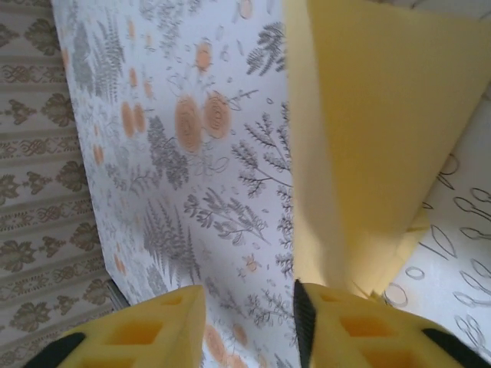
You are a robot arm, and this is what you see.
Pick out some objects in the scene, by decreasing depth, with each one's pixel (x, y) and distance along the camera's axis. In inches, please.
1. patterned beige fabric: [54, 277], 25.7 in
2. yellow folded paper: [380, 96], 4.1 in

